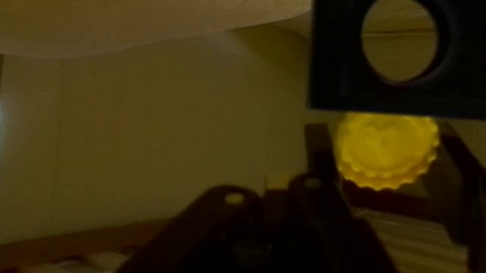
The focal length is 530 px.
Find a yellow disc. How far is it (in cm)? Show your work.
Position in the image: (384, 143)
Opposite edges: (334, 149), (435, 155)
Apparent size = sqrt((435 - 334)^2 + (155 - 149)^2) = 101 px
Actual size ≈ 2.9 cm
Depth = focal length * actual size / apparent size = 530 * 2.9 / 101 = 15.2 cm
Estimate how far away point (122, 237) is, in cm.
133.1
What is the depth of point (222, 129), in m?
1.617
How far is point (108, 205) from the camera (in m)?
1.343
